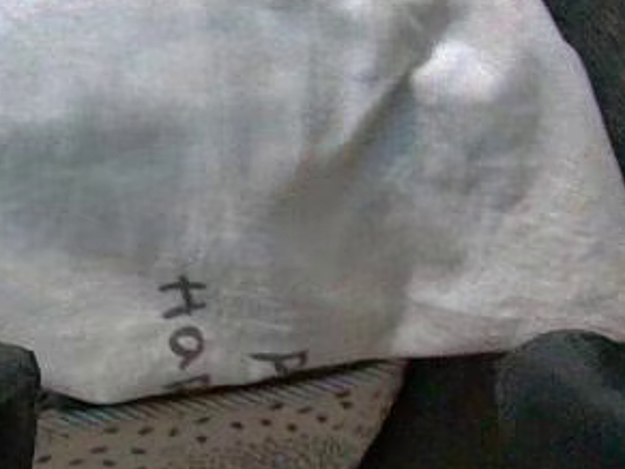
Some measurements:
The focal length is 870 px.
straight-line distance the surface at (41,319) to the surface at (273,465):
21.1cm
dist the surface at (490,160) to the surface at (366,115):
4.8cm
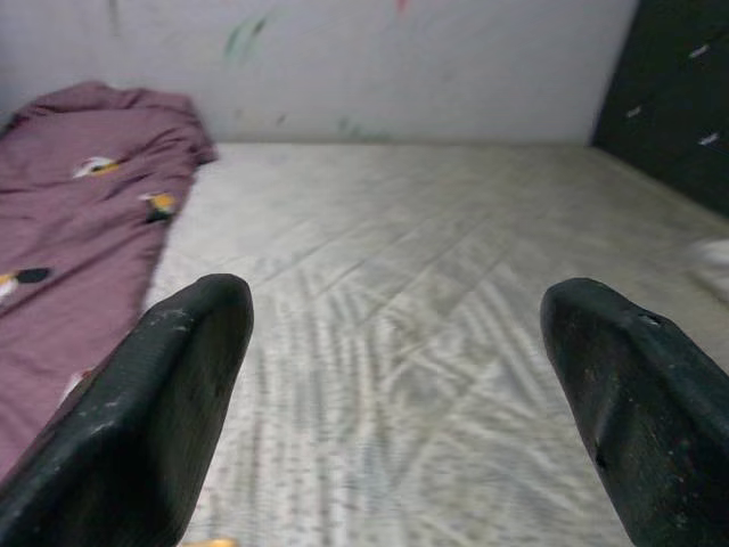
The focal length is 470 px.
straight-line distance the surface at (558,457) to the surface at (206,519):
38.6cm
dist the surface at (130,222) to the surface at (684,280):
104.2cm
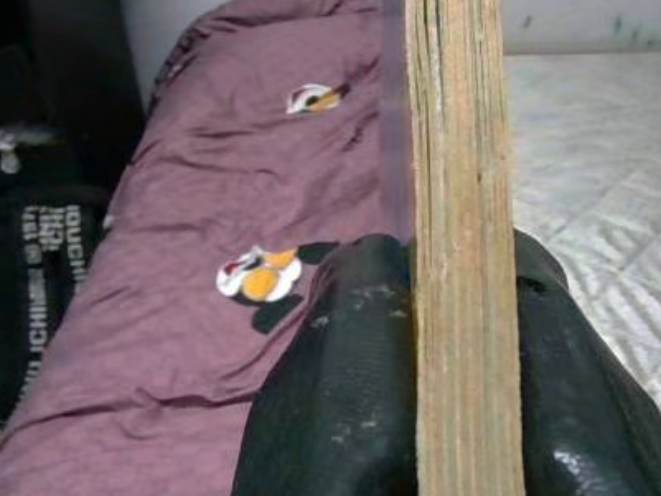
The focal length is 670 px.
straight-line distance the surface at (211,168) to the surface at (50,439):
43.1cm
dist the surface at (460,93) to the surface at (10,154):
112.0cm
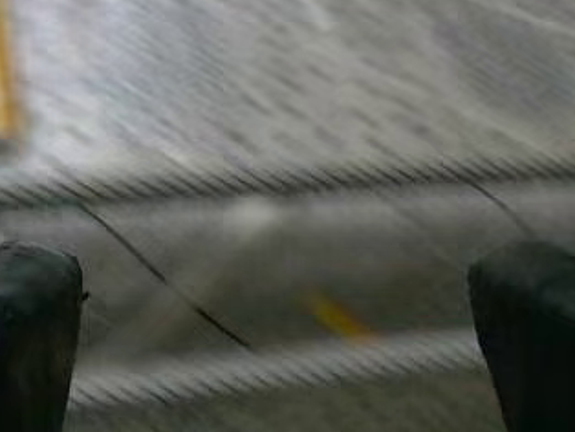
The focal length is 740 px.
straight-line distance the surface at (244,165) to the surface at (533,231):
11.2cm
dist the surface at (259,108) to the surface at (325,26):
7.4cm
